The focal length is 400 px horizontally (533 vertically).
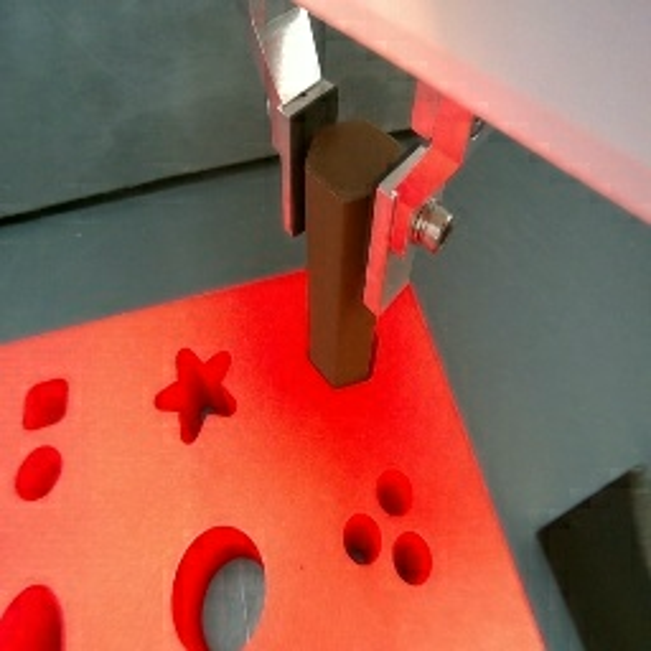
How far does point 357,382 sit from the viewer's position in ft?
0.616

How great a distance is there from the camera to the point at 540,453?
22.8cm

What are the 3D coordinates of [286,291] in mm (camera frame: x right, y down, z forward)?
(-17, -15, 210)

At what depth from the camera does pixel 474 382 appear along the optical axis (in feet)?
0.807

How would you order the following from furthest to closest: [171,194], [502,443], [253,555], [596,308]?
[171,194] > [596,308] > [502,443] > [253,555]

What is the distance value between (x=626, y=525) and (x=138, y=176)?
32.4 centimetres

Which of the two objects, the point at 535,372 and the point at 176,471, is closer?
the point at 176,471

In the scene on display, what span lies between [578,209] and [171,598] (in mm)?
341

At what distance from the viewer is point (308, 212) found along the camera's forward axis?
0.135m

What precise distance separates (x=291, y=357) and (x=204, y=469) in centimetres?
5.5

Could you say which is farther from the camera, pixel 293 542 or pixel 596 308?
pixel 596 308

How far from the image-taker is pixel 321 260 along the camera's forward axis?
0.466 ft

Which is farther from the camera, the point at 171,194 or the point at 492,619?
the point at 171,194

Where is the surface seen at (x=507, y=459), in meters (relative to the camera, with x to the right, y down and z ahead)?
(0.108, 0.056, 0.226)

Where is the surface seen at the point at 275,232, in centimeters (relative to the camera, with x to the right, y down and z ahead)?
(-3.1, -5.3, 29.3)

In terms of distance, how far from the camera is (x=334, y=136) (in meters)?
0.130

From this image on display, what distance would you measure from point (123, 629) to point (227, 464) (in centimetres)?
5.7

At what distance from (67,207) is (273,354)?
0.214 metres

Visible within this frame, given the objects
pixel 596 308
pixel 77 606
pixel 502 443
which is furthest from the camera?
pixel 596 308

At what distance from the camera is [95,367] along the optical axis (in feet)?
0.620

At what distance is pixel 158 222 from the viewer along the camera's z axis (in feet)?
0.968

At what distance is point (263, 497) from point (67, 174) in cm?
24.2

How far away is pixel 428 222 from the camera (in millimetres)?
109
